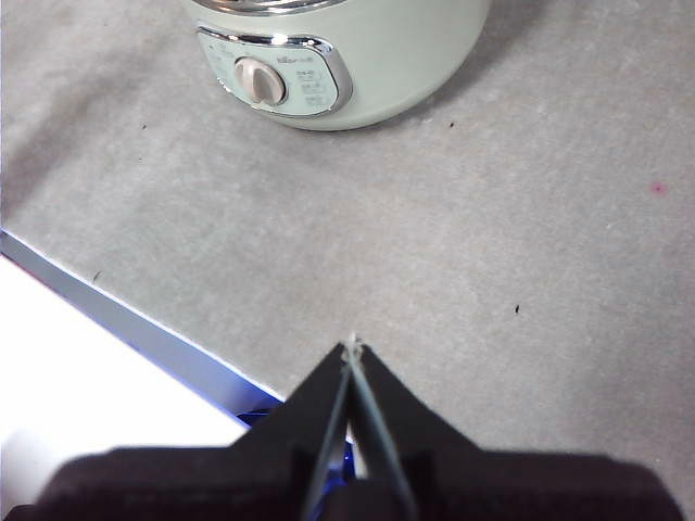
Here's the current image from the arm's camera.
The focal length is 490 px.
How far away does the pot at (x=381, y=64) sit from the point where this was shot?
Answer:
The depth is 13.5 in.
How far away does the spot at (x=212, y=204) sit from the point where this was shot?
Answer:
The depth is 16.8 in.
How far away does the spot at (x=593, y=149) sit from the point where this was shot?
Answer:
The depth is 14.4 in.
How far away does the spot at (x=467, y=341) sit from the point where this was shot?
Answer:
The depth is 13.1 in.
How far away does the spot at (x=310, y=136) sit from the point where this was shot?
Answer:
The depth is 17.0 in.
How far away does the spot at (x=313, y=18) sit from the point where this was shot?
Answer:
The depth is 12.0 in.
